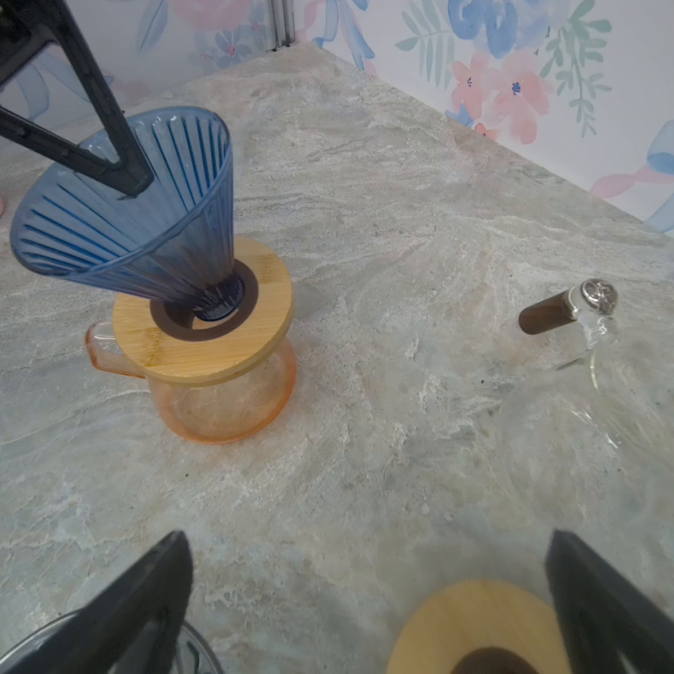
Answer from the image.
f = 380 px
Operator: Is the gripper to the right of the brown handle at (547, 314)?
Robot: No.
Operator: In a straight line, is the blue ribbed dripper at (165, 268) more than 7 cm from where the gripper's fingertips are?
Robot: Yes.
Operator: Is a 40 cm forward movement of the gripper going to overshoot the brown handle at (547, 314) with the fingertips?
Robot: Yes.
